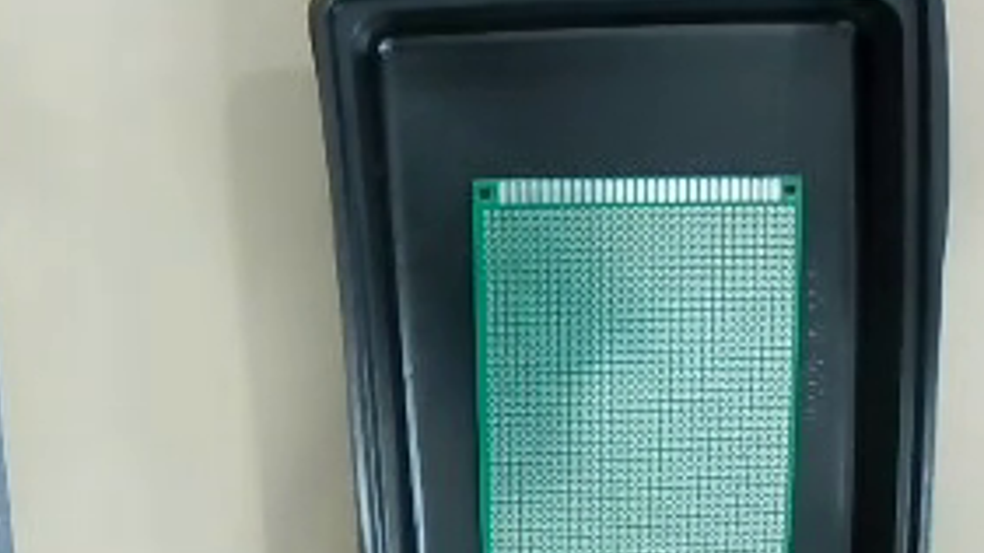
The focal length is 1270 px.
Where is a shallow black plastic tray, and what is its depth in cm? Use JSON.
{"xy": [786, 64], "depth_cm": 28.3}
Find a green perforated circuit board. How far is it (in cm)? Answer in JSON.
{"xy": [635, 295], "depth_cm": 30.1}
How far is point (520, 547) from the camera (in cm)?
32.1
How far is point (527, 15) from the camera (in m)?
0.270
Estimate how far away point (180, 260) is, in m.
0.304
